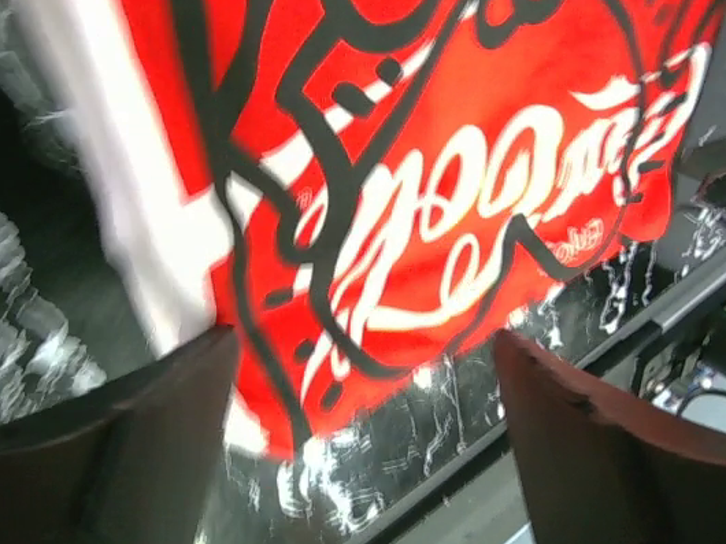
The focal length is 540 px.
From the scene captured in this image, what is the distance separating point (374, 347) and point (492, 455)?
0.21 metres

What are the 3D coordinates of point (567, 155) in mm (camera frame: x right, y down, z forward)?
(80, -46, 207)

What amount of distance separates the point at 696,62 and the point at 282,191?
0.20m

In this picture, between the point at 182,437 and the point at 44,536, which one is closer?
the point at 44,536

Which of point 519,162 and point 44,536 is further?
point 519,162

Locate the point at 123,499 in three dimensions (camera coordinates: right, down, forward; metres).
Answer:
(-0.037, 0.036, 0.083)

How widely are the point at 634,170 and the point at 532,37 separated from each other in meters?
0.10

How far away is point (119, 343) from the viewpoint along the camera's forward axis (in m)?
0.17

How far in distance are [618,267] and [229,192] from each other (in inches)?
11.12

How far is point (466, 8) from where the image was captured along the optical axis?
0.503ft

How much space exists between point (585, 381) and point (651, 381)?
39.7 centimetres

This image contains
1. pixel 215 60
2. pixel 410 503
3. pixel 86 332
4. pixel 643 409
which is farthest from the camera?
pixel 410 503

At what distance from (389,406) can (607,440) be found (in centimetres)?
19.9

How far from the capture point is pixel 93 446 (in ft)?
0.24

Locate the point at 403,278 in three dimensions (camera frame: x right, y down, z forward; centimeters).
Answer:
(1.4, 0.2, 18.8)

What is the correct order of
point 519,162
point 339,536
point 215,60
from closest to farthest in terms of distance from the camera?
point 215,60, point 519,162, point 339,536

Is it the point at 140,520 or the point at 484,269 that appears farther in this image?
the point at 484,269

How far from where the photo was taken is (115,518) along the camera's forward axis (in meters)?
0.08

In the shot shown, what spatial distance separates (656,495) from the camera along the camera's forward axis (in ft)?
0.21

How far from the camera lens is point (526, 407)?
12.0 centimetres

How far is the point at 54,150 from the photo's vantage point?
141mm

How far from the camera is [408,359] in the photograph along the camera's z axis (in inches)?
8.04

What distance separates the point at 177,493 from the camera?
0.11 m
